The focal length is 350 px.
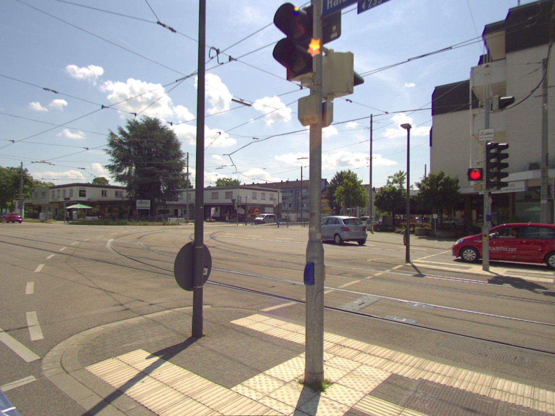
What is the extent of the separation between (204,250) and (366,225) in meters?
9.12

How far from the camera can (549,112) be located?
18.3m

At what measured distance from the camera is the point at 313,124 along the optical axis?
9.81 ft

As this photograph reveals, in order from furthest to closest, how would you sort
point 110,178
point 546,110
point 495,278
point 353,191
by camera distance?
point 110,178 → point 353,191 → point 546,110 → point 495,278

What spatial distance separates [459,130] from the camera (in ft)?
97.3

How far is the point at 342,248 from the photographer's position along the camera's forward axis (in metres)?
17.1

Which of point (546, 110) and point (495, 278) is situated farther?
point (546, 110)

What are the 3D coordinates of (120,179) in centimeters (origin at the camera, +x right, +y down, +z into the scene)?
(-2617, -461, 5603)

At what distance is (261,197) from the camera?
239 feet

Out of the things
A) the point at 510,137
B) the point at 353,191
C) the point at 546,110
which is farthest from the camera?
the point at 353,191

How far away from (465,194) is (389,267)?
22352 mm

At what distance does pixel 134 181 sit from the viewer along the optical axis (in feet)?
190

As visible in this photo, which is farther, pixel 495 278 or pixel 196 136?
pixel 495 278

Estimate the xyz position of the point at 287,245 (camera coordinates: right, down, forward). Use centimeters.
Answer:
(48, 188, 1771)

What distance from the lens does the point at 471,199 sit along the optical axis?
29203 millimetres

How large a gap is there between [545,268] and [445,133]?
21099mm

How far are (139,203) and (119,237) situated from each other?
133 ft

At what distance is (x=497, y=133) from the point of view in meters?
21.3

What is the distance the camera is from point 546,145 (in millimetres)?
15805

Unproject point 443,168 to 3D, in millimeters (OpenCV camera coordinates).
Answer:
(14004, -3289, 30318)

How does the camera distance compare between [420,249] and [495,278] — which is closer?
[495,278]

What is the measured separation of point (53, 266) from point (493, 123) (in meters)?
22.5

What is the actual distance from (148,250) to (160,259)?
2.90m
